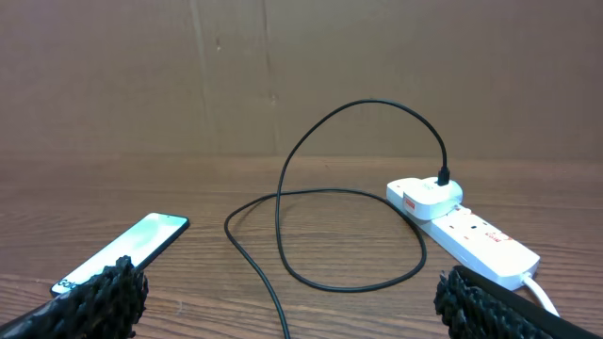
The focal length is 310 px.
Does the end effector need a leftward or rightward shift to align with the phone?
The phone lies to the gripper's left.
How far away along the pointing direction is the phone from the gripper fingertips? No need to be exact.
Along where the gripper points, the separation between its tips and the phone is 0.25 m.
